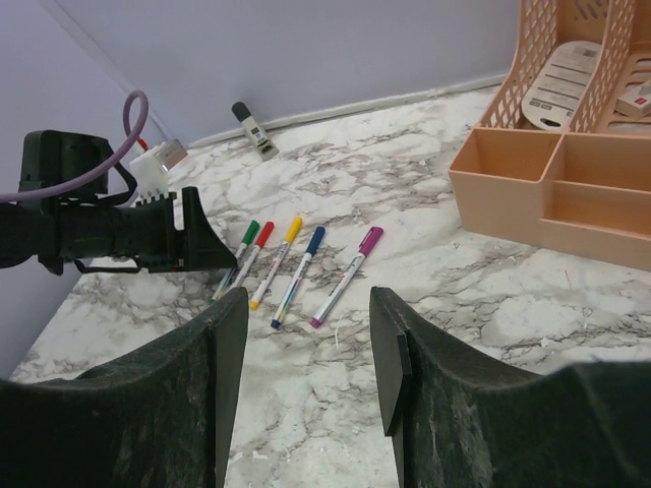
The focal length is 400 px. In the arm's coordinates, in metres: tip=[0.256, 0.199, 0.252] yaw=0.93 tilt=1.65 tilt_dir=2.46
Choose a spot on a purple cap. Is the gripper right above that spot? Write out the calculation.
Purple cap: at (376, 233)
Going straight down, the gripper lands at: (442, 466)
Offset right in the picture ≈ -0.019 m
Offset up in the picture ≈ 0.249 m
Picture right, in the arm's axes = (cos(yaw), sin(yaw)) = (cos(0.93), sin(0.93)) = (0.598, 0.802)
Picture up, in the arm's axes = (-sin(yaw), cos(yaw)) = (-0.802, 0.598)
Move = offset right · picture right + offset up · picture up = -0.019 · (0.598, 0.802) + 0.249 · (-0.802, 0.598) = (-0.211, 0.134) m
New position = tip + move = (0.256, 0.199) + (-0.211, 0.134) = (0.045, 0.333) m
Length of the move = √((-0.211)² + 0.134²) = 0.250 m
Lined up (within 0.02 m)? 0.250 ≥ 0.02, so no
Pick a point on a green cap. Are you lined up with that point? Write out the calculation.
Green cap: at (254, 226)
Going straight down, the gripper lands at: (442, 466)
Offset right in the picture ≈ -0.192 m
Offset up in the picture ≈ 0.337 m
Picture right, in the arm's axes = (cos(yaw), sin(yaw)) = (cos(0.93), sin(0.93)) = (0.598, 0.802)
Picture up, in the arm's axes = (-sin(yaw), cos(yaw)) = (-0.802, 0.598)
Move = offset right · picture right + offset up · picture up = -0.192 · (0.598, 0.802) + 0.337 · (-0.802, 0.598) = (-0.385, 0.048) m
New position = tip + move = (0.256, 0.199) + (-0.385, 0.048) = (-0.129, 0.247) m
Length of the move = √((-0.385)² + 0.048²) = 0.388 m
Lined up (within 0.02 m)? 0.388 ≥ 0.02, so no
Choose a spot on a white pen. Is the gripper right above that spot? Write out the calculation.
White pen: at (297, 223)
Going straight down, the gripper lands at: (442, 466)
Offset right in the picture ≈ -0.124 m
Offset up in the picture ≈ 0.313 m
Picture right, in the arm's axes = (cos(yaw), sin(yaw)) = (cos(0.93), sin(0.93)) = (0.598, 0.802)
Picture up, in the arm's axes = (-sin(yaw), cos(yaw)) = (-0.802, 0.598)
Move = offset right · picture right + offset up · picture up = -0.124 · (0.598, 0.802) + 0.313 · (-0.802, 0.598) = (-0.325, 0.088) m
New position = tip + move = (0.256, 0.199) + (-0.325, 0.088) = (-0.069, 0.287) m
Length of the move = √((-0.325)² + 0.088²) = 0.337 m
Lined up (within 0.02 m)? 0.337 ≥ 0.02, so no
